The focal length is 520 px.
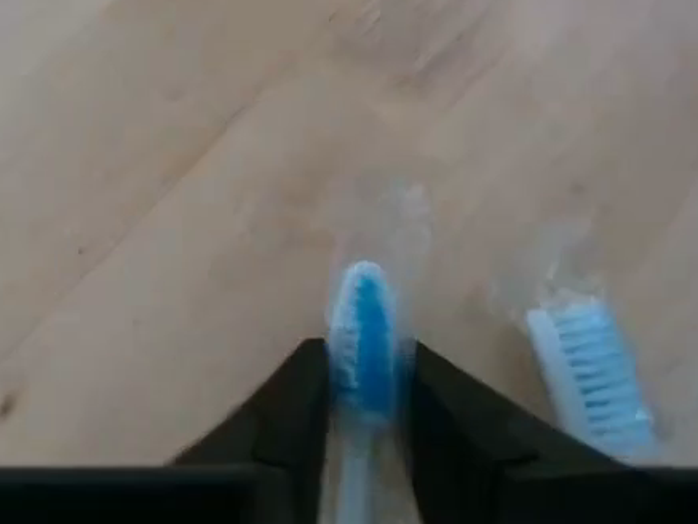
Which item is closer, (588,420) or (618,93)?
(588,420)

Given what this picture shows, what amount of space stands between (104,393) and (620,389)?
101 mm

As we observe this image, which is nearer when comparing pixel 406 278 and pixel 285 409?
pixel 285 409

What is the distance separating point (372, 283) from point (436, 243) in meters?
0.018

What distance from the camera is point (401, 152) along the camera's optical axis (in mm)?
115

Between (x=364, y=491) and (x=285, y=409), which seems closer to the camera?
(x=285, y=409)

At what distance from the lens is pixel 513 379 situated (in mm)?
107

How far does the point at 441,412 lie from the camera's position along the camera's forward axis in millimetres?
78

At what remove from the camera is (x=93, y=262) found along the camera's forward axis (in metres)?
0.104

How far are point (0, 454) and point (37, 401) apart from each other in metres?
0.012

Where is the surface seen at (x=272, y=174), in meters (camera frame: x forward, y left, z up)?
(0.111, 0.017, 0.019)

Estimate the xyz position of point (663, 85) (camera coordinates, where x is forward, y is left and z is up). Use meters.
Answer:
(0.125, -0.072, 0.041)

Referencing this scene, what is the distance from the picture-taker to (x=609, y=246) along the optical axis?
116 millimetres

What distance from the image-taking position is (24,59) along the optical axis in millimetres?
111

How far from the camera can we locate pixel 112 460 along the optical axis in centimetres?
9.7

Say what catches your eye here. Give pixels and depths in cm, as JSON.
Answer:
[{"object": "blue toothbrush", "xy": [363, 339], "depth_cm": 9.6}]

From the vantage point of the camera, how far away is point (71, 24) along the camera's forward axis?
0.114 metres

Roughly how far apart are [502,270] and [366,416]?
0.042 metres
